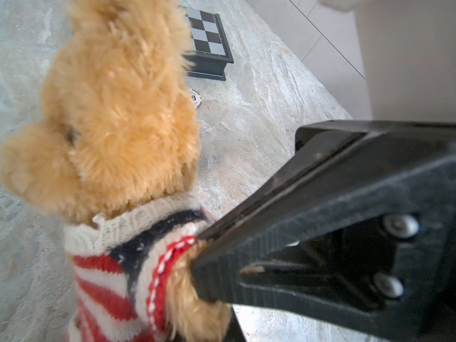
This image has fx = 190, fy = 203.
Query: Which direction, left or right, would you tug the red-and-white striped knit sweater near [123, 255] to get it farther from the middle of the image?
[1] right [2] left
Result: 2
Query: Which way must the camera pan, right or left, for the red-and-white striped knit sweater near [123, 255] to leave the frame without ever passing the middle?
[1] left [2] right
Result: 2
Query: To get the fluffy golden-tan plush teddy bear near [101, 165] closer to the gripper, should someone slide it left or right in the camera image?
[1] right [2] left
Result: 1
